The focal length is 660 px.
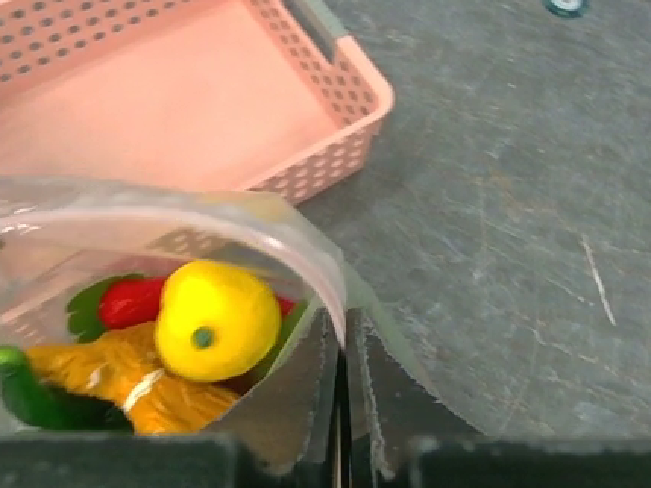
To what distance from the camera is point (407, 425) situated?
0.268 feet

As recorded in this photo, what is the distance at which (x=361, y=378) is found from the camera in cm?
10.0

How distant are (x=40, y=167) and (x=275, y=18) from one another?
0.206 m

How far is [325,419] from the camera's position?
3.37 inches

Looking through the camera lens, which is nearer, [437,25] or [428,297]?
[428,297]

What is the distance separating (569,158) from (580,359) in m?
0.160

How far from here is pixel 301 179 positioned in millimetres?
427

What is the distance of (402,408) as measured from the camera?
0.088 meters

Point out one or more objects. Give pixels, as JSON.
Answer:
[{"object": "red chili", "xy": [128, 300]}]

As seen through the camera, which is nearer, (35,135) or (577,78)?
(35,135)

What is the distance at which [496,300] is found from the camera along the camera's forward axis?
458mm

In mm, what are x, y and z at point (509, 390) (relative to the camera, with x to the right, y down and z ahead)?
(124, 98, 435)

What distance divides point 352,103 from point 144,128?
0.524 feet

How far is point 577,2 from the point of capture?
564mm

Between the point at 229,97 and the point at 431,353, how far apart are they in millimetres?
247

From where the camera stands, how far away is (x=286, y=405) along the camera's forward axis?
0.089 meters

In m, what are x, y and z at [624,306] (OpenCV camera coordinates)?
(0.215, 0.045, 0.461)

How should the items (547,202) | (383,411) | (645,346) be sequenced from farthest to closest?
(547,202)
(645,346)
(383,411)
